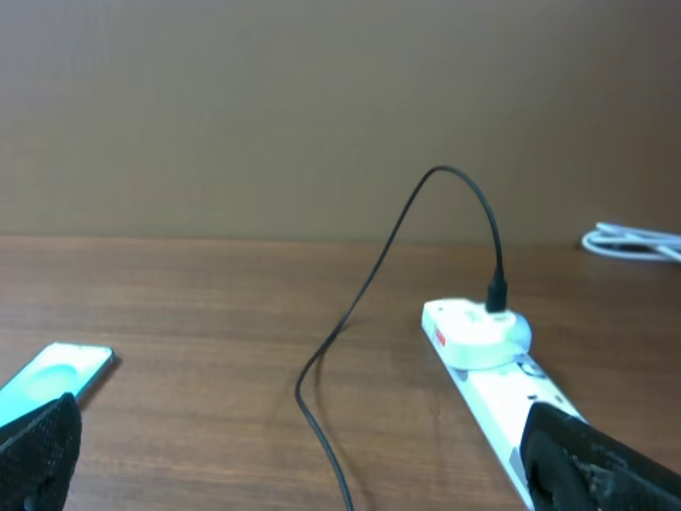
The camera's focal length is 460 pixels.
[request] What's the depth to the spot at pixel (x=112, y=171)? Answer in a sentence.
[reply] The camera sees the spot at pixel (x=112, y=171) at a depth of 60.8 cm.
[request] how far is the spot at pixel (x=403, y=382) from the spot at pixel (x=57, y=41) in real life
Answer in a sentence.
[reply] Going straight from the spot at pixel (x=57, y=41) to the spot at pixel (x=403, y=382) covers 56.5 cm.
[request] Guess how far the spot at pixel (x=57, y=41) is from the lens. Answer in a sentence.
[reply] The distance between the lens and the spot at pixel (x=57, y=41) is 53.6 cm.
